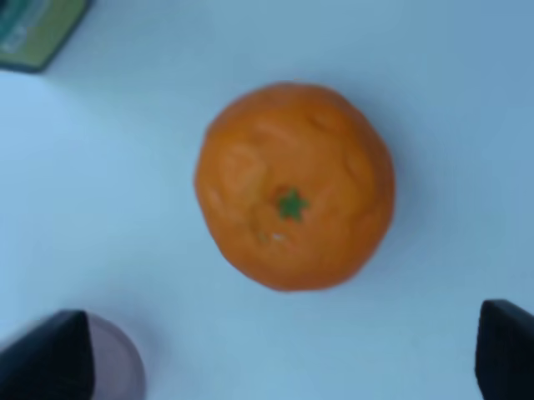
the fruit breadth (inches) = 2.6
